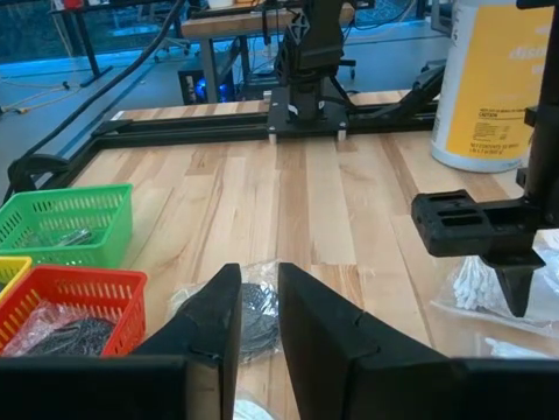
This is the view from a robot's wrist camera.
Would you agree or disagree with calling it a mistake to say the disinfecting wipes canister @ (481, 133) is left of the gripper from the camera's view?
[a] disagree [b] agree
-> b
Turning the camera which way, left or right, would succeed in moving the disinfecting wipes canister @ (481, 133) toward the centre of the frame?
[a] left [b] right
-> b
